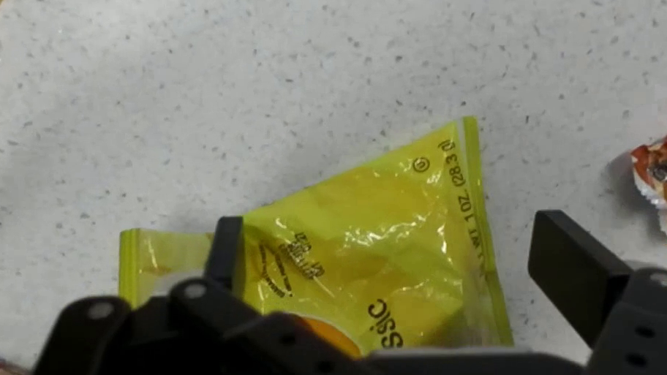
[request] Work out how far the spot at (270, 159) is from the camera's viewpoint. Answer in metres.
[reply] 0.216 metres
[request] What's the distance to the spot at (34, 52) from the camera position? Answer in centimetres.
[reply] 19.4 centimetres
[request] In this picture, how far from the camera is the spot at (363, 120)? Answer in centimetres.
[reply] 21.4 centimetres
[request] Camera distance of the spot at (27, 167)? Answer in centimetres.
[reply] 20.8 centimetres
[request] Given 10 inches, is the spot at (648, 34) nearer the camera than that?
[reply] yes
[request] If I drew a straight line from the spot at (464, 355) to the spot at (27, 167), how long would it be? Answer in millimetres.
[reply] 187 millimetres
